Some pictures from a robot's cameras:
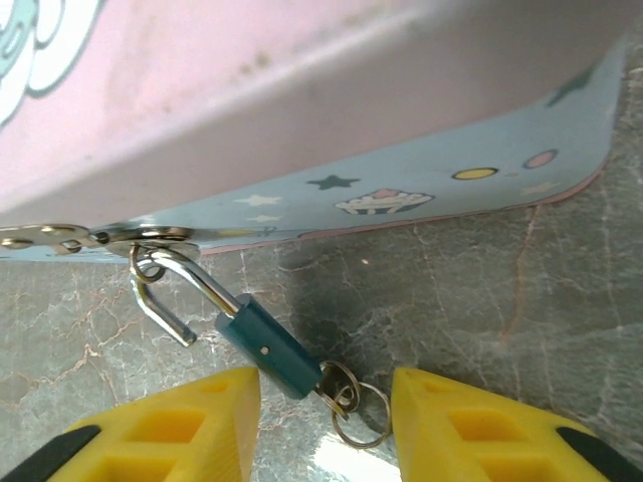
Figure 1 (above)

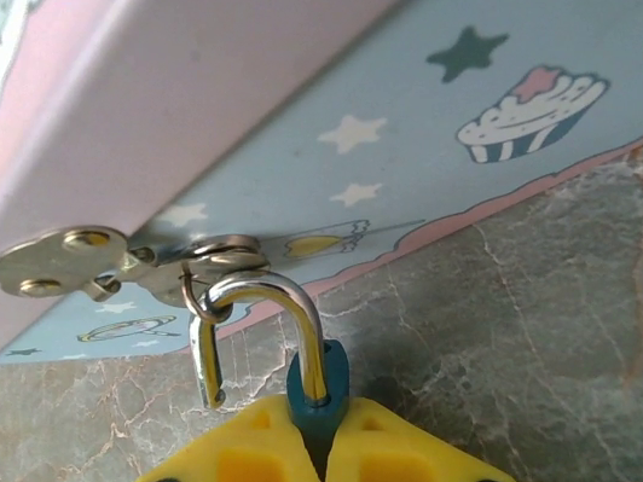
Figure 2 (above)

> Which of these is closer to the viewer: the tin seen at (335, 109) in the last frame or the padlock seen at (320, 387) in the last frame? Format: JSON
{"estimate": "tin"}
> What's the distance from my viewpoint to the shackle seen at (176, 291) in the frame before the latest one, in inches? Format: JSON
{"estimate_in": 5.8}
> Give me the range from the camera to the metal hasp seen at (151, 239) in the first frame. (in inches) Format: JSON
{"estimate_in": 3.2}
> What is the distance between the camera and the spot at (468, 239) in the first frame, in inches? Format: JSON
{"estimate_in": 3.5}
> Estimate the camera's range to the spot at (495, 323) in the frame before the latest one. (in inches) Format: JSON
{"estimate_in": 3.3}
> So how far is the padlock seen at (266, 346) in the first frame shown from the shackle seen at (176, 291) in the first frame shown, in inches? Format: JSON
{"estimate_in": 2.6}
